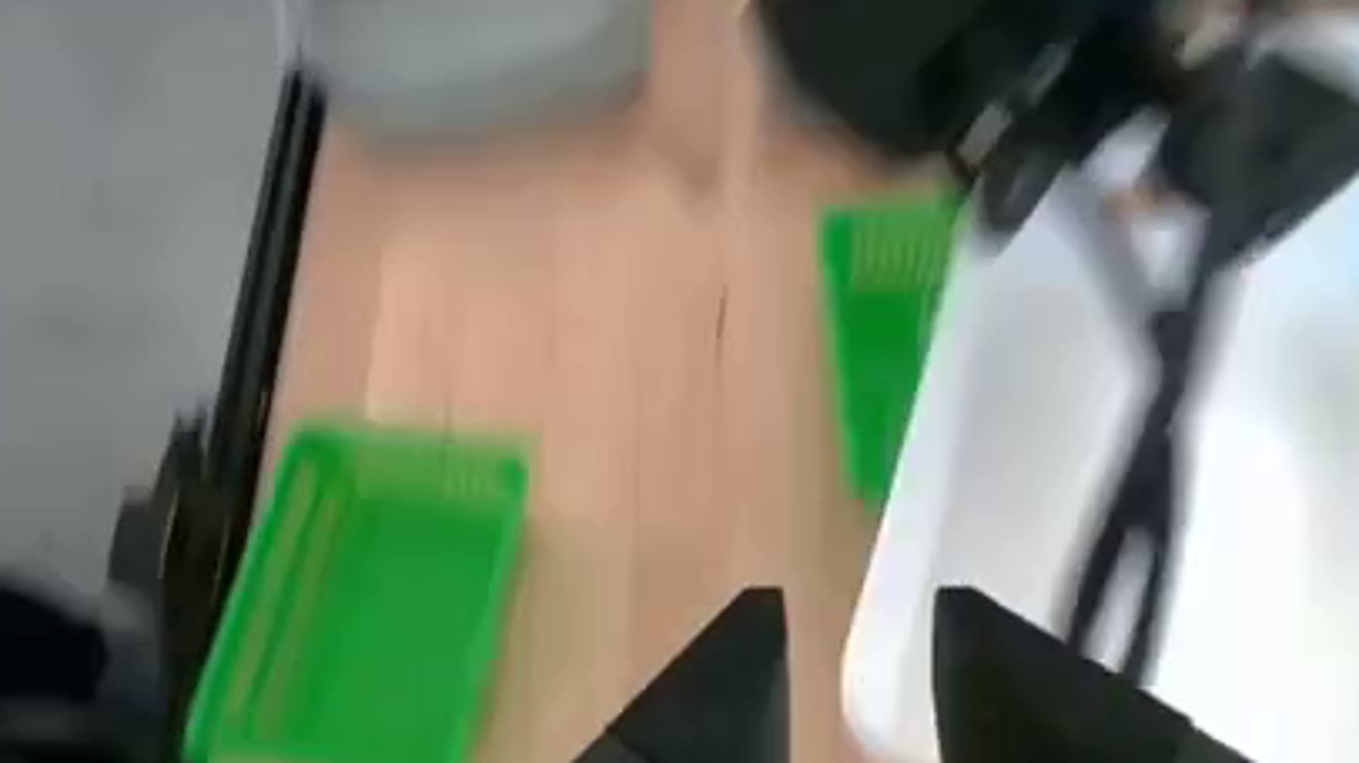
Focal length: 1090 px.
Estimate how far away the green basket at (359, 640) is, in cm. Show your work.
True span ~ 11.7 cm
Opposite edges: (235, 584), (501, 635)
Span in the image = sqrt((501 - 235)**2 + (635 - 584)**2) = 271 px
Distance = focal length * true span / span in the image = 1090 * 11.7 / 271 = 47.1 cm
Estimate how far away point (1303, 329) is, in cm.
34.8
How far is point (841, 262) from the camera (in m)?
0.565
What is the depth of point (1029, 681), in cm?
8.4
